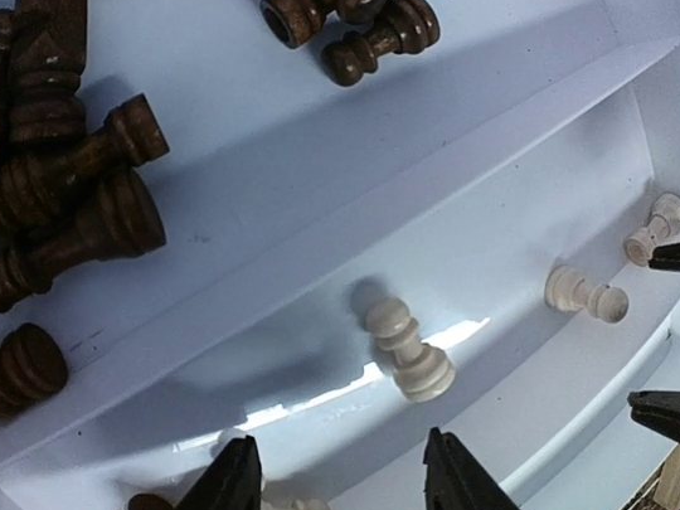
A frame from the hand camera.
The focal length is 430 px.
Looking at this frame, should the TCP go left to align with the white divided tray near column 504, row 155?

No.

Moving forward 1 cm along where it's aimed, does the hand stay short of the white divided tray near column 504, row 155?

Yes.

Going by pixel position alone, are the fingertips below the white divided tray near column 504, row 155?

Yes.

